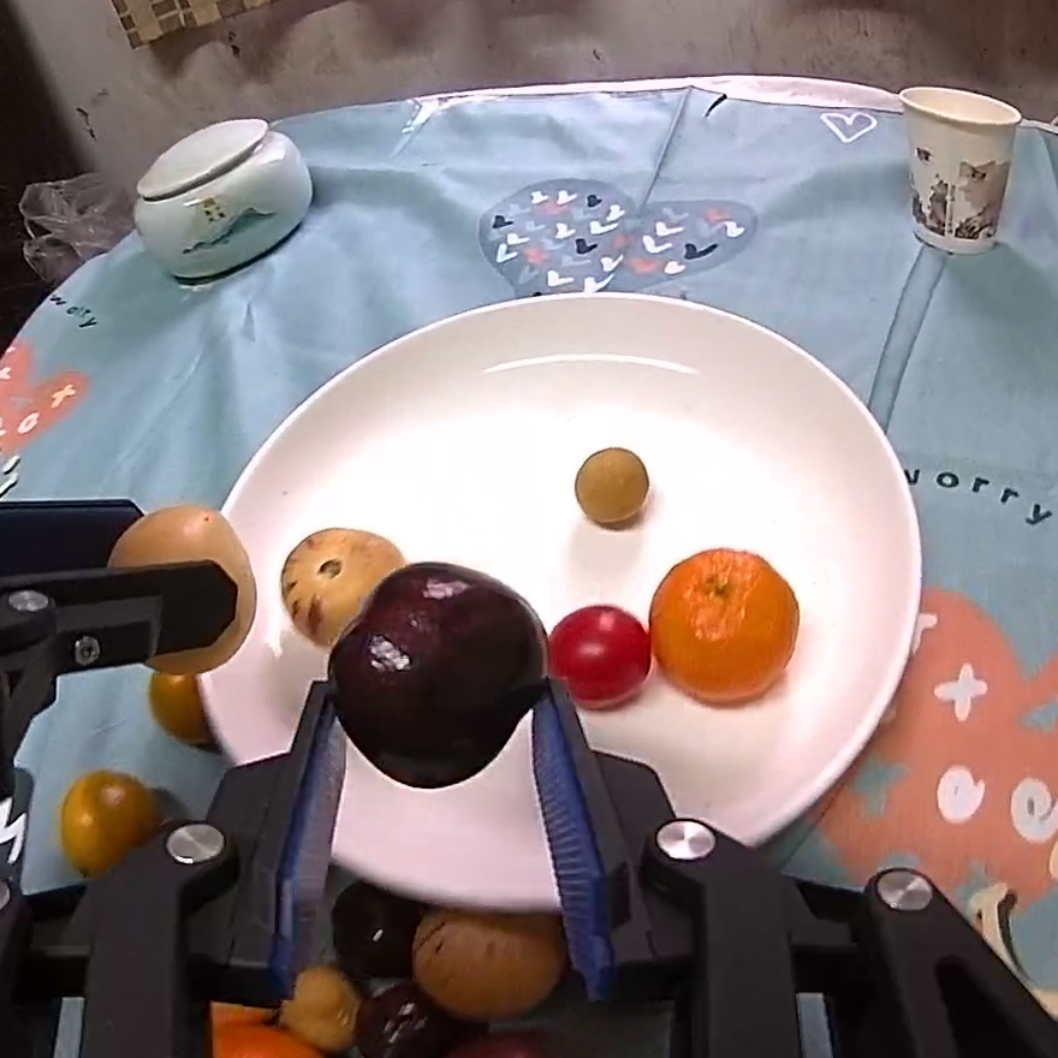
In the camera view, does sliding the dark purple fruit seen at [437, 666] toward the red fruit seen at [596, 651] mean moving it right or left? right
Cutting a strip off one side of this photo to lose the dark purple fruit seen at [437, 666] but keep the red fruit seen at [596, 651], which side should I cut, right or left? left
Sorting the brownish-yellow fruit seen at [483, 964] and the dark purple fruit seen at [437, 666] by pixel row counted from the top, smallest first, which ends up first in the list: the dark purple fruit seen at [437, 666] or the brownish-yellow fruit seen at [483, 964]? the dark purple fruit
